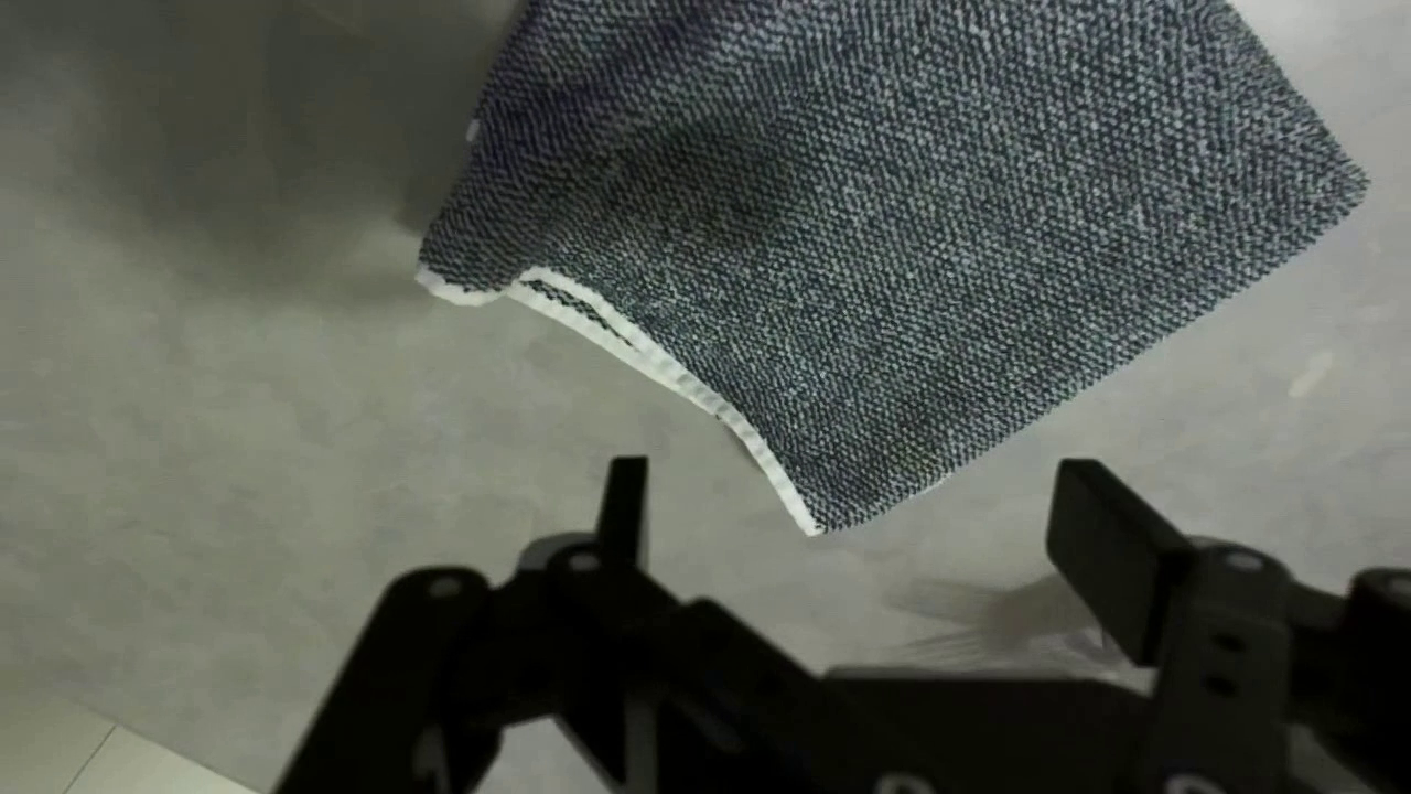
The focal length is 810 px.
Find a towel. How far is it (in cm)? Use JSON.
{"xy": [874, 207], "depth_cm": 28.0}
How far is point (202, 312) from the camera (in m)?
0.35
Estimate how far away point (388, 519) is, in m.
0.41
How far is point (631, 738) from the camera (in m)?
0.10
